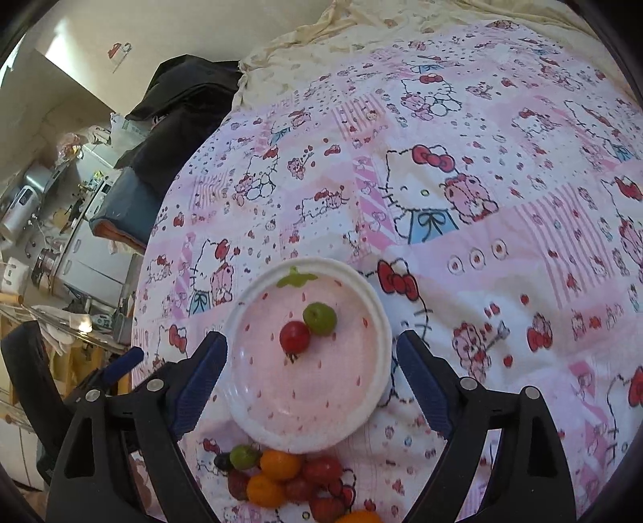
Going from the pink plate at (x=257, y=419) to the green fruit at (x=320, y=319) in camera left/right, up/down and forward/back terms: 0.064m to the right, 0.110m up and 0.009m forward.
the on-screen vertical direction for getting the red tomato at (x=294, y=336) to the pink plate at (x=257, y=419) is down
